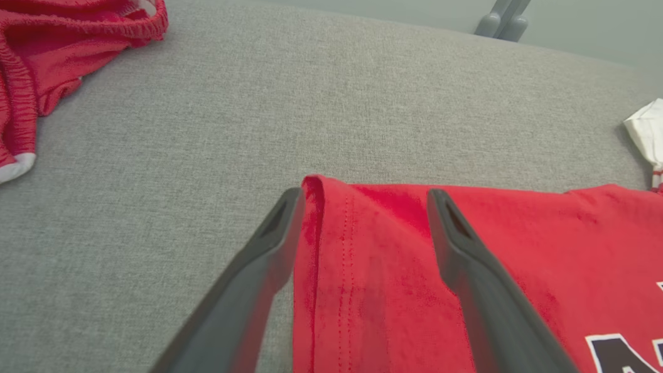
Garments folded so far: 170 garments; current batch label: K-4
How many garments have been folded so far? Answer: 170 garments
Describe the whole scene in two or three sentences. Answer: A grey, fabric-like surface has several pieces of cloth on it, with a large red one in front of the gripper and a bunched red one at the upper left. Part of a white item shows at the right edge. Two dark gripper fingers reach in from the bottom, and a small grey object stands near the far edge of the surface.
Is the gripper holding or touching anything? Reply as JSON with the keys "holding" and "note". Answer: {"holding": null, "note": "The fingers are open over the red cloth, with no clear grip on it; whether they touch it is hard to tell."}
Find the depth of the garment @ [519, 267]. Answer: 16.3 centimetres
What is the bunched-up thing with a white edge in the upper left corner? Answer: It is a crumpled piece of red fabric, probably a garment, with white trim.
